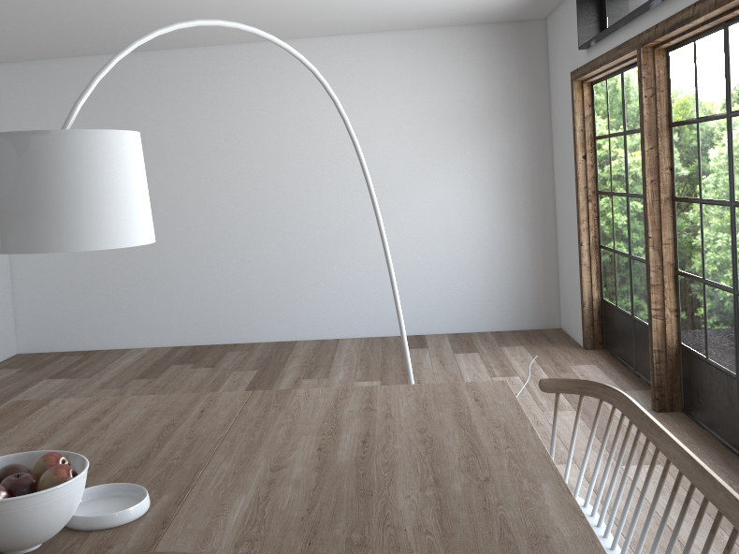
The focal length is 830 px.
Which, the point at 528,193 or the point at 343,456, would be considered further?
the point at 528,193

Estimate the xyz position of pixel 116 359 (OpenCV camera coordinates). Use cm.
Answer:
(-231, 76, 747)

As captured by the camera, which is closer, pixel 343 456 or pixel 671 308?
pixel 343 456

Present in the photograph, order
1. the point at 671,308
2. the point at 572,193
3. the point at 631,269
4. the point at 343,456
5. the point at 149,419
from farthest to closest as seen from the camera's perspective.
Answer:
the point at 572,193 → the point at 631,269 → the point at 671,308 → the point at 149,419 → the point at 343,456

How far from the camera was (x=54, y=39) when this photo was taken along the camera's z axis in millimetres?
6711

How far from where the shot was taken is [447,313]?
25.8 ft

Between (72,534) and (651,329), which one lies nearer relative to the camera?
(72,534)

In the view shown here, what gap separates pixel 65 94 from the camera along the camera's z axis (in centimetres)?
768

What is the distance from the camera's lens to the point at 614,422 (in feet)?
16.4

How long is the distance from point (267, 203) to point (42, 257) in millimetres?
2278

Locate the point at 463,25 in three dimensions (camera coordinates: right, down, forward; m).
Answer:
(0.86, -2.30, 7.53)

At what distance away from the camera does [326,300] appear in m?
7.87

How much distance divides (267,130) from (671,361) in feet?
13.8

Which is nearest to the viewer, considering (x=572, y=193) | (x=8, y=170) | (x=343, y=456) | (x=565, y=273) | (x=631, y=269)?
(x=8, y=170)

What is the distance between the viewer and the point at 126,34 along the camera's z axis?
6.71 meters

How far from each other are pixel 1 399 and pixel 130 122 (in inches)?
113

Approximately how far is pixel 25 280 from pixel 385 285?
352 cm

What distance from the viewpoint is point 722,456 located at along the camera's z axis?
4.37 meters

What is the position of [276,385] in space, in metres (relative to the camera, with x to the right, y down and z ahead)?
(-0.70, 0.81, 6.25)

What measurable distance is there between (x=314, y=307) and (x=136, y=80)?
276cm

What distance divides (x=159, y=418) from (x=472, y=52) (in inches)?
222

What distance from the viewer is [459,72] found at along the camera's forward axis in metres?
7.58

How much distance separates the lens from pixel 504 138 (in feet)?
25.1
